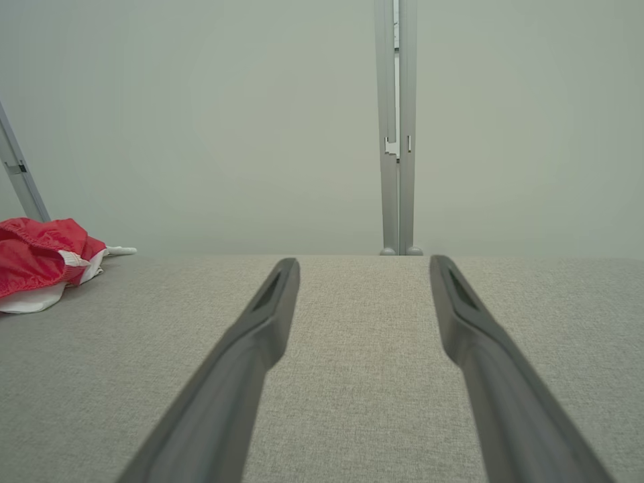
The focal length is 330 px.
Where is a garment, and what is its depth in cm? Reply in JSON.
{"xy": [2, 267], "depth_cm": 40.6}
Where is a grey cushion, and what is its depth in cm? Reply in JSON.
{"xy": [53, 383], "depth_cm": 29.7}
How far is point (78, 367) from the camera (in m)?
0.314
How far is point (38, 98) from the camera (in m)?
0.790
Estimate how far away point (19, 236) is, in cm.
41.4
